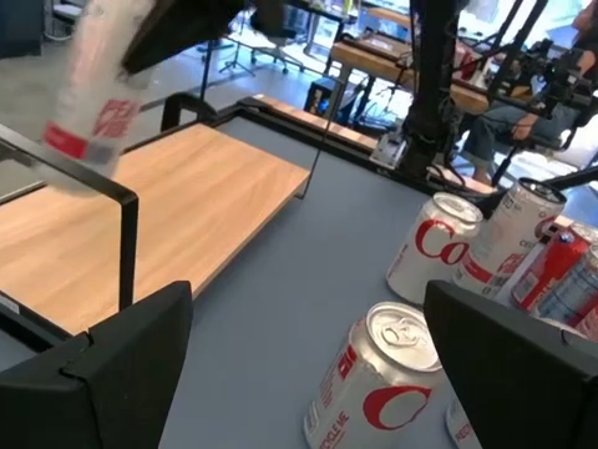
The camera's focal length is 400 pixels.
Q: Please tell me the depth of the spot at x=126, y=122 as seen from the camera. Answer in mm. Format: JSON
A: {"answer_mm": 305}
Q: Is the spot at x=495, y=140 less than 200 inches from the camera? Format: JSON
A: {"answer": true}
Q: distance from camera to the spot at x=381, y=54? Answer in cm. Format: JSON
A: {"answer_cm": 206}
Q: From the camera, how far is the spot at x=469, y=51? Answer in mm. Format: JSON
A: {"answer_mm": 2315}
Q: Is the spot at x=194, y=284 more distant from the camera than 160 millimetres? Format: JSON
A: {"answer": true}
